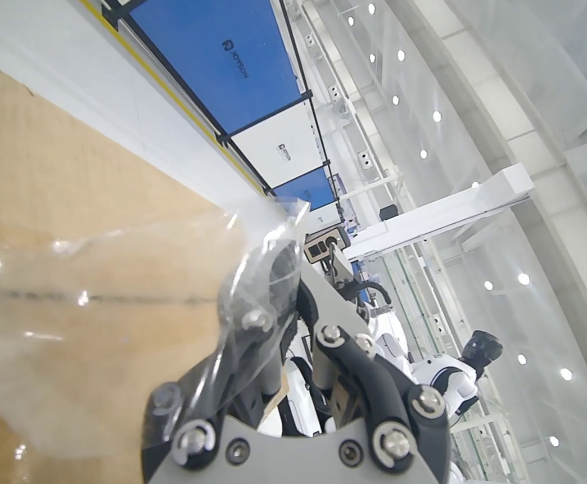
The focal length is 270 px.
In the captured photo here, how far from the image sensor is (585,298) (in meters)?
3.990

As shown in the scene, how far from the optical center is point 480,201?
5359 millimetres

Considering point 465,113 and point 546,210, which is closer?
point 546,210

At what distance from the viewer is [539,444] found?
527.6 centimetres

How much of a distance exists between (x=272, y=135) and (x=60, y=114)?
3.404 m

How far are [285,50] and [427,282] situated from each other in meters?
6.596

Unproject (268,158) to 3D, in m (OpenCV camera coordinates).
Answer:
(-0.334, -1.122, 3.716)

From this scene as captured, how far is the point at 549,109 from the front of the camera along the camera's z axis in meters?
4.414

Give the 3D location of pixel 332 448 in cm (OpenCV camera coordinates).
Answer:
(0.9, 4.8, 5.8)

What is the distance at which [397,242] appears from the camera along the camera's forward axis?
20.021 feet

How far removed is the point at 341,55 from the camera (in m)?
8.131

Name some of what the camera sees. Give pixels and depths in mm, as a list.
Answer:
- cardboard box (39, 191): 125 mm

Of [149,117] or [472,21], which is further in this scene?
[472,21]

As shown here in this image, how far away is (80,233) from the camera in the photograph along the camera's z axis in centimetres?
13.8

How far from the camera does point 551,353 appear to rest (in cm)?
490.9

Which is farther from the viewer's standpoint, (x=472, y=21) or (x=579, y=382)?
(x=472, y=21)

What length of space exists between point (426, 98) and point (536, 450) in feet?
28.002

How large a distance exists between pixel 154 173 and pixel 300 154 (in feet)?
12.289
